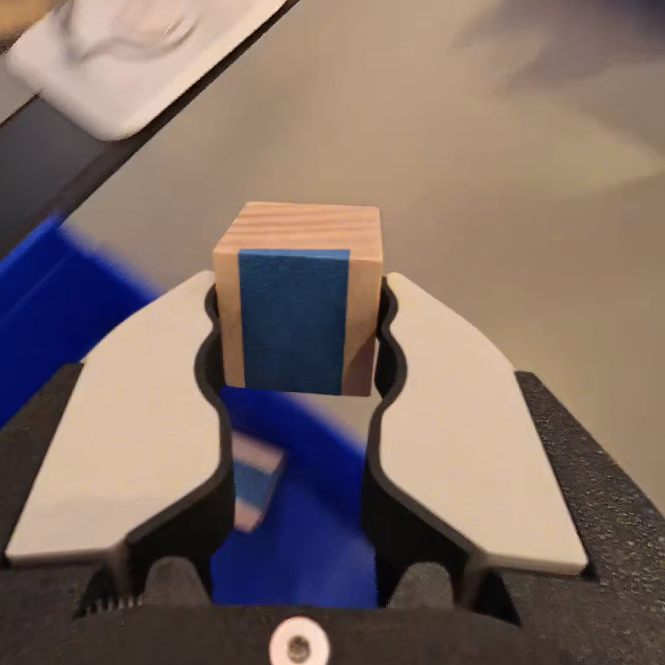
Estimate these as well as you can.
> What distance separates the bench @ x=511, y=229 from the point at x=35, y=334?
A. 16.9 cm
B. 33.2 cm
B
> What's the as-the-crow-flies distance from the point at x=124, y=93 to the point at x=574, y=18?
A. 91.7 cm
B. 40.3 cm
C. 60.8 cm
D. 26.8 cm
B
> Say the depth of the point at x=442, y=156.
A. 69.9 cm
B. 39.0 cm
C. 21.8 cm
B
> Checking: how far is the point at x=124, y=93 from my camera right now?
A. 23.8 cm
B. 40.1 cm
B
> So how far away from us is the bench @ x=511, y=229 in this picture?
A. 37.1 cm
B. 66.3 cm
A
> Would you say the point at x=574, y=18 sits under 28 cm away from the camera?
A. No
B. Yes
A
